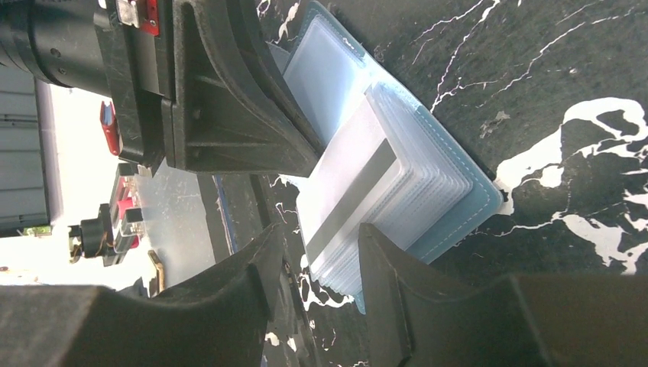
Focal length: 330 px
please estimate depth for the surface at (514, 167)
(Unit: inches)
5.0

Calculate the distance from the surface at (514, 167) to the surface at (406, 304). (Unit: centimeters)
9.0

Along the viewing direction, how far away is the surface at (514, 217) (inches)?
5.1

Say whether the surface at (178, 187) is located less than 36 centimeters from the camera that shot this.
nope

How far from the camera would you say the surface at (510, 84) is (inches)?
4.9

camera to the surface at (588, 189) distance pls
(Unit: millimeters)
110

